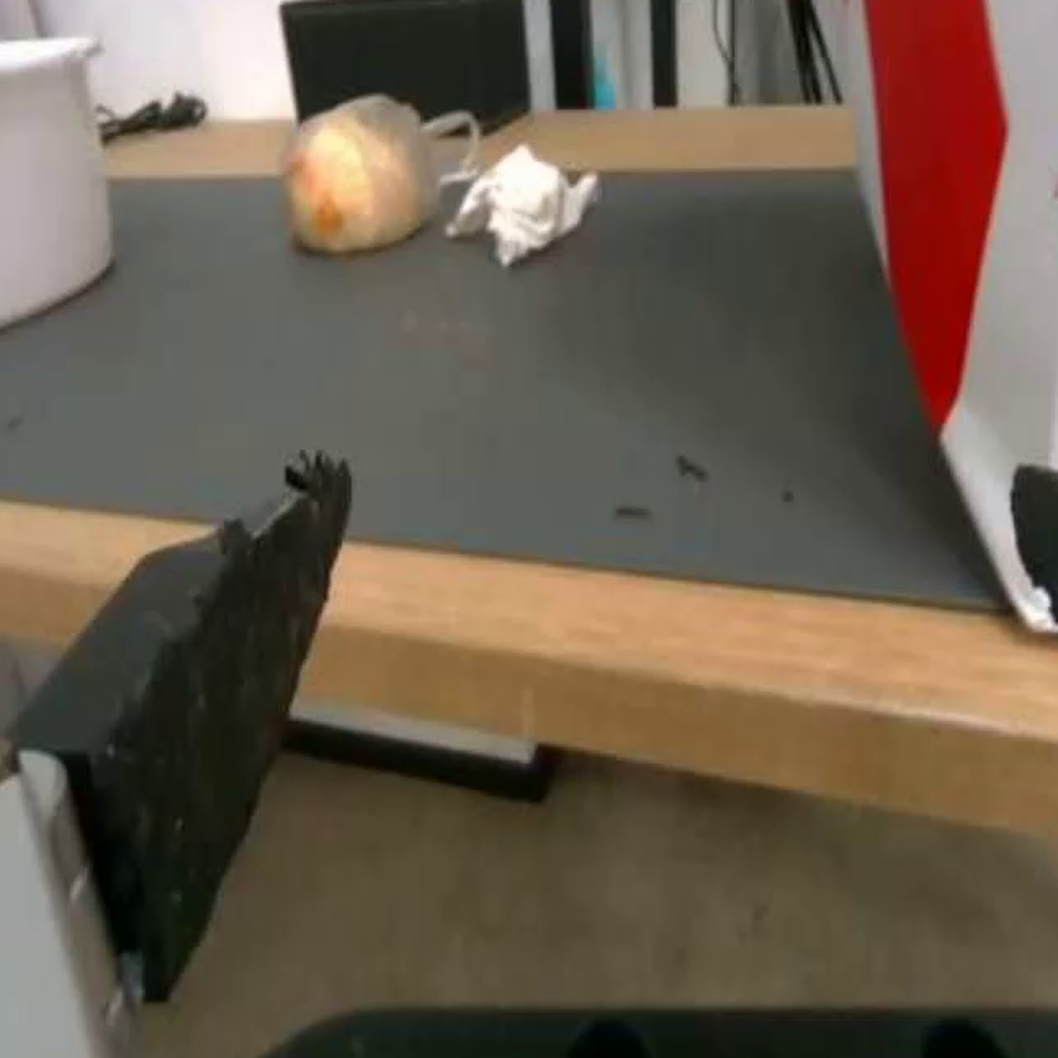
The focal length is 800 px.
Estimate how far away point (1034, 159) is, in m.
0.171
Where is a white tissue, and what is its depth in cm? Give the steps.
Location: (520, 200)
Edges: (476, 180), (570, 231)
Size in pixels = √((570 − 476)² + (231 − 180)²) = 107 px
Actual size ≈ 5.6 cm
Depth = focal length × actual size ÷ size in pixels = 800 × 5.6 ÷ 107 = 41.9 cm
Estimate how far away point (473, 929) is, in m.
1.020
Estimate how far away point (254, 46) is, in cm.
91.8
